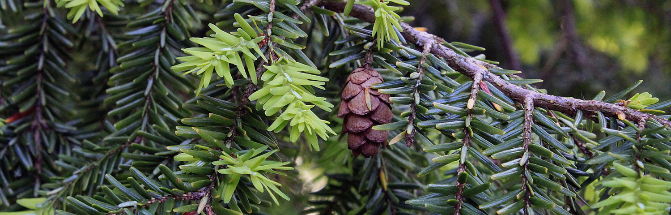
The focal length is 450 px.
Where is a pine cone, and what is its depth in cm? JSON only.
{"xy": [364, 112], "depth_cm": 12.1}
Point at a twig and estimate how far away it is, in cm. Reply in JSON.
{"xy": [416, 95], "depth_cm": 12.4}
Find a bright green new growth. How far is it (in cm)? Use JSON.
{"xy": [222, 54], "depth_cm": 11.2}
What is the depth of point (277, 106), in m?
0.11
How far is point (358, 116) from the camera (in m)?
0.12
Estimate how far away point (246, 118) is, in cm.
12.6
